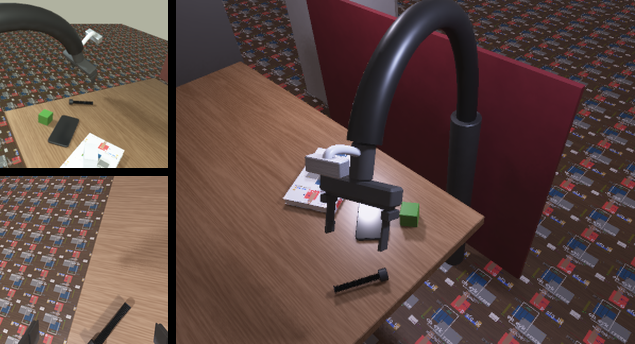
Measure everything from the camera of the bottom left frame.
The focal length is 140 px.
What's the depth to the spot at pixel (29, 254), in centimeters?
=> Approximately 126.9 cm.
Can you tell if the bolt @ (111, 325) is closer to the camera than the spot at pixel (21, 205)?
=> Yes.
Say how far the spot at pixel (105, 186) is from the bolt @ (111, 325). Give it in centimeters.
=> Approximately 145.4 cm.
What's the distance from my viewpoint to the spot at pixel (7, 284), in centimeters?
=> Approximately 118.6 cm.
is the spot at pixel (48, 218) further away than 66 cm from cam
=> Yes.
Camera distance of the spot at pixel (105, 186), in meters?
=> Approximately 1.415 m.
